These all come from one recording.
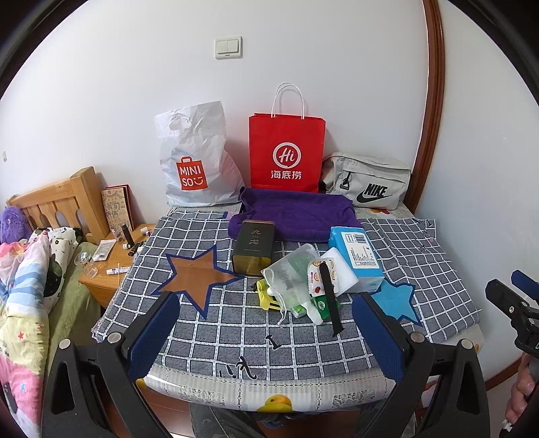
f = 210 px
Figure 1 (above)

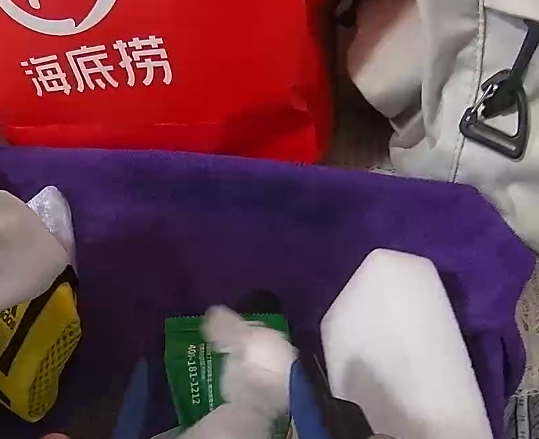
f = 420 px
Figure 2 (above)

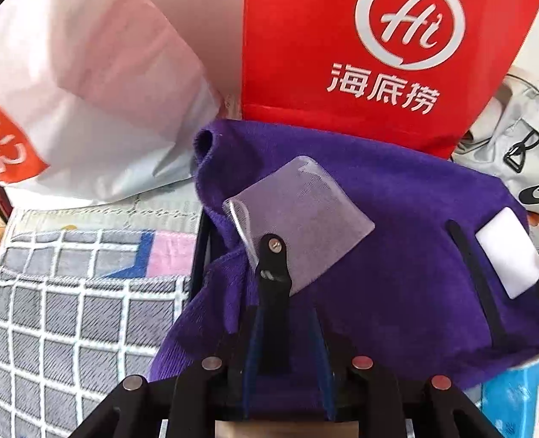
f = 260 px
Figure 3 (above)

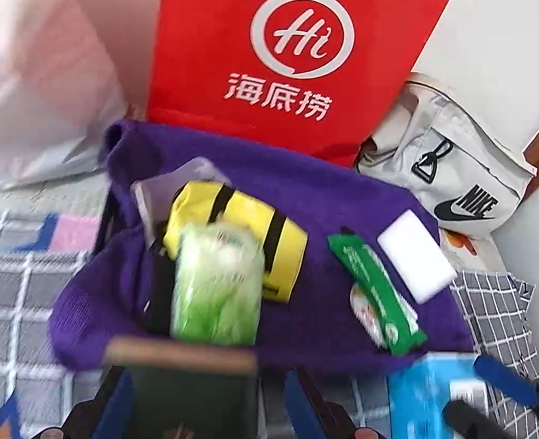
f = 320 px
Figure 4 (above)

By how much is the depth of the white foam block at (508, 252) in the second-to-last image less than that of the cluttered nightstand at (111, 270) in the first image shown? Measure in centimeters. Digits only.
43.6
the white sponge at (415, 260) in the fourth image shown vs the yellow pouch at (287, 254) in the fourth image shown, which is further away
white sponge
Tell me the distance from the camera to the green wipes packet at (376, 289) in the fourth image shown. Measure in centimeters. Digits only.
27.8
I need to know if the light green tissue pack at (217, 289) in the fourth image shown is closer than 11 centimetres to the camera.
no
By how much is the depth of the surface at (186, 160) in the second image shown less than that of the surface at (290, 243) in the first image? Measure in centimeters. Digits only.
29.9
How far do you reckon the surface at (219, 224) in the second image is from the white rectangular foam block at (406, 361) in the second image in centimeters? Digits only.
13.0
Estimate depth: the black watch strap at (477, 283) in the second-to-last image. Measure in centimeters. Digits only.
18.4
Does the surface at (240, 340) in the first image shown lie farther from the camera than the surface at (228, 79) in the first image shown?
no
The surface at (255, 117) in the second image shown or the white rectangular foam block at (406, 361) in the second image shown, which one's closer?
white rectangular foam block at (406, 361) in the second image shown
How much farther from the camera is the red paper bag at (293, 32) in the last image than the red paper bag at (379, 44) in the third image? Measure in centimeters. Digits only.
8.8
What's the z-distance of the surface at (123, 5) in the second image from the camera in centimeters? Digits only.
16.5
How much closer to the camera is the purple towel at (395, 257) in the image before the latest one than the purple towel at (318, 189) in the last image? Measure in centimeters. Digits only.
14.9
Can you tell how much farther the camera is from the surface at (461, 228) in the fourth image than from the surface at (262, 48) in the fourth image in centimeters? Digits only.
18.9
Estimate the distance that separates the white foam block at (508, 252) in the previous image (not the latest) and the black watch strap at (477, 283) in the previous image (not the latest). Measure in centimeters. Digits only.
4.7
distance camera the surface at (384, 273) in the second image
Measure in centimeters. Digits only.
13.9
